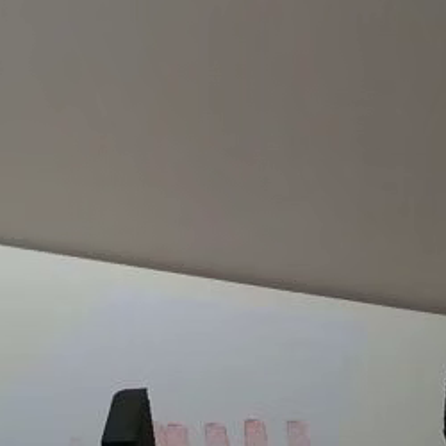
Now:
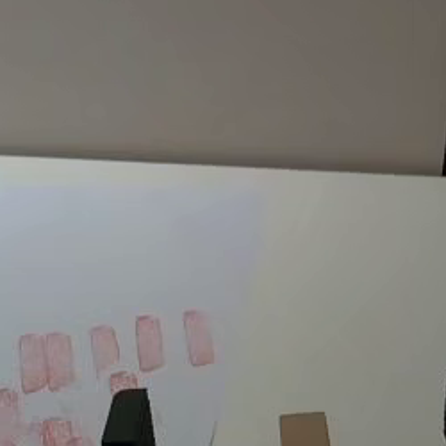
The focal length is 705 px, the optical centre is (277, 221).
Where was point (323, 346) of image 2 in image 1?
out of view
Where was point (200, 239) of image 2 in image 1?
[303, 359]
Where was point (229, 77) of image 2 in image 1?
[340, 220]
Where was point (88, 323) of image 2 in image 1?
[203, 420]
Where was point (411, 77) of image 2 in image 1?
out of view
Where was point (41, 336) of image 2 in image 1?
[163, 425]
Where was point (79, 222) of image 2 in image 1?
[198, 331]
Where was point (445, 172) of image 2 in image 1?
out of view
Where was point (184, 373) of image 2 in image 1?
out of view
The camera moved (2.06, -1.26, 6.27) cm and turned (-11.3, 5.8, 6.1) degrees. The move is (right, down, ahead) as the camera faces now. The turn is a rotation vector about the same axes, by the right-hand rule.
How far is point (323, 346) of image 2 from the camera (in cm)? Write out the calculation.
In image 1: out of view, so can't triangulate
Depth by eye ~ 36.2 cm
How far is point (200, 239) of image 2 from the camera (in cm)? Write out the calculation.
In image 1: (303, 359)
Lens distortion: small
Without the rotation = (303, 359) rotated by (11.3, -5.8, -6.1) degrees = (239, 219)
Parallax in x = 239 - 200 = 39 px
Pixels from centre = 239 - 277 = -38 px
Depth = (focal length * move right - pixels from centre * move ahead) / parallax = (705 * 2.06 - (-38) * 6.27) / 39 = (1452.3 - (-238.26)) / 39 = 1690.56 / 39 = 43.3 cm
